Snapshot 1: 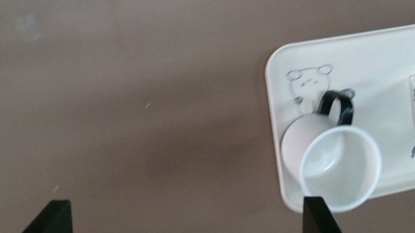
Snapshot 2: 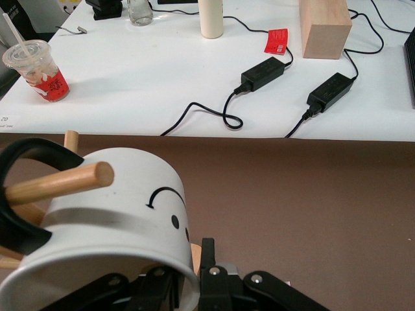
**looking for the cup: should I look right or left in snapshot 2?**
left

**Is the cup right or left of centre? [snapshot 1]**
right

